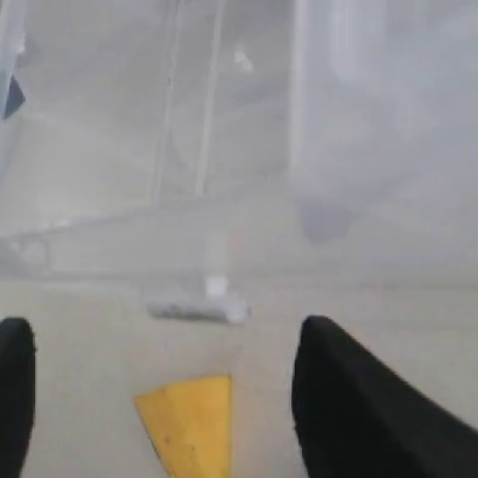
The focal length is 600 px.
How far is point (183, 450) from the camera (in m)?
0.317
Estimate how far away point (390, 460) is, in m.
0.077
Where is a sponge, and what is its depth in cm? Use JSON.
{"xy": [192, 434], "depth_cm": 31.7}
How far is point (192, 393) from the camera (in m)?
0.326
